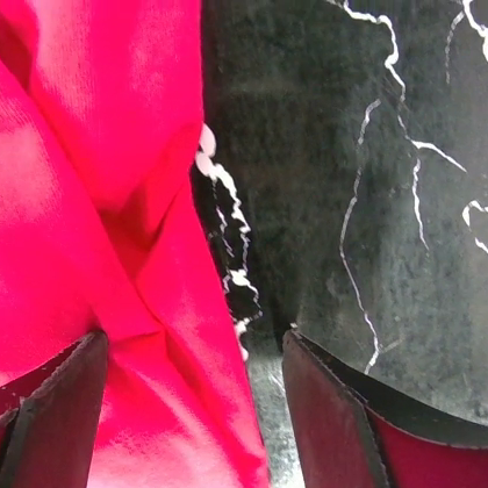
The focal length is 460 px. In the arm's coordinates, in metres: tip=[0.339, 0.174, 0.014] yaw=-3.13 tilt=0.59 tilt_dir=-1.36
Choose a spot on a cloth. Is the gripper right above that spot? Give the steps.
Cloth: pixel (9, 140)
Going straight down, the gripper lands at: (190, 343)
Error right in the image ≈ -0.048 m
Error up in the image ≈ 0.065 m
Image right, in the arm's axes = (cos(yaw), sin(yaw)) = (cos(-3.13), sin(-3.13)) = (-1.000, -0.012)
Image up, in the arm's axes = (-sin(yaw), cos(yaw)) = (0.012, -1.000)
Move = error right × image right + error up × image up = -0.048 × (-1.000, -0.012) + 0.065 × (0.012, -1.000) = (0.049, -0.064) m
Target = tip + move = (0.339, 0.174) + (0.049, -0.064) = (0.388, 0.110) m
Length of the move = √(0.049² + (-0.064)²) = 0.081 m
Lined up (within 0.02 m)? 0.081 ≥ 0.02, so no
